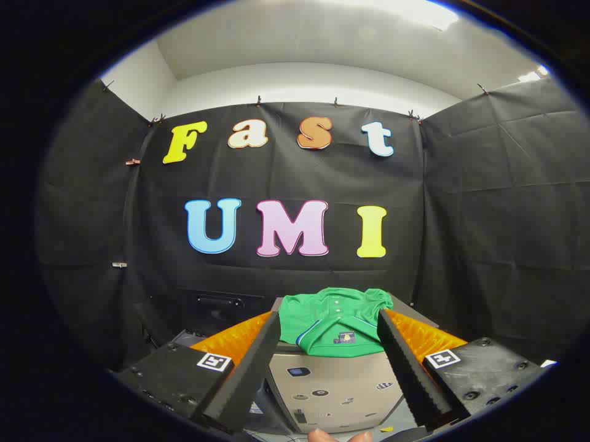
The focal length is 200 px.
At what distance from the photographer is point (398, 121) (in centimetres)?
101.6

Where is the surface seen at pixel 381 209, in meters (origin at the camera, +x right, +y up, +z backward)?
(0.448, 0.072, -0.982)

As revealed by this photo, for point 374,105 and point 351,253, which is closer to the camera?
point 351,253

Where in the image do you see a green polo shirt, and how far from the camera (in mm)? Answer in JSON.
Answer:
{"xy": [332, 320], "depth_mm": 351}

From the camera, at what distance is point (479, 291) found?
530 mm

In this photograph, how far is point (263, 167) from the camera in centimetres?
104.0

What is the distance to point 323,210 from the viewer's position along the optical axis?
100.2 cm

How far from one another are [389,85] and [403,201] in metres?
1.12

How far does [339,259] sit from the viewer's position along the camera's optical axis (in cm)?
97.1

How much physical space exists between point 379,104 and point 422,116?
32.7 cm

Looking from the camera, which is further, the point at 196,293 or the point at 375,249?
the point at 375,249

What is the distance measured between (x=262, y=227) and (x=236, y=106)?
957 mm

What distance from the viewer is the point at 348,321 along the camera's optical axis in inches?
13.54

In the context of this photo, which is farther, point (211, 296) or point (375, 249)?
point (375, 249)

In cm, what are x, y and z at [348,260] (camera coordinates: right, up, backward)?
(26.4, -22.9, -96.8)

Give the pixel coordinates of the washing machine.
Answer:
[337, 390]

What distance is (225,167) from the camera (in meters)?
1.05

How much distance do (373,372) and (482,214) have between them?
2.677 ft

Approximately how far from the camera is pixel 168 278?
95.3cm
